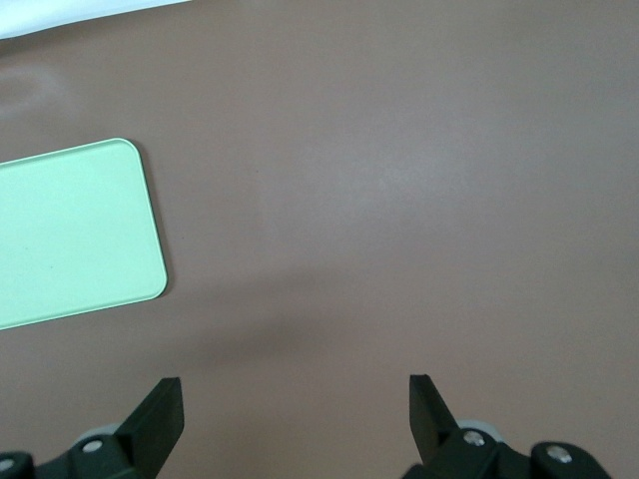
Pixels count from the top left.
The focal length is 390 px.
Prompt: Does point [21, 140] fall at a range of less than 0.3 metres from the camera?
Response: no

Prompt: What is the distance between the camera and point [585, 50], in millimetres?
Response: Around 591 millimetres.

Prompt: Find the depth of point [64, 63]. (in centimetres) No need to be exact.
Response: It's 62 centimetres away.

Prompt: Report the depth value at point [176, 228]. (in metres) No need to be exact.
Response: About 0.63 metres from the camera.

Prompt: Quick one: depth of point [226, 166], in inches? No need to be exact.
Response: About 24 inches.

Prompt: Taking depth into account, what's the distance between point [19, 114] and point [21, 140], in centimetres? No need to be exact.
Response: Looks like 4 centimetres.

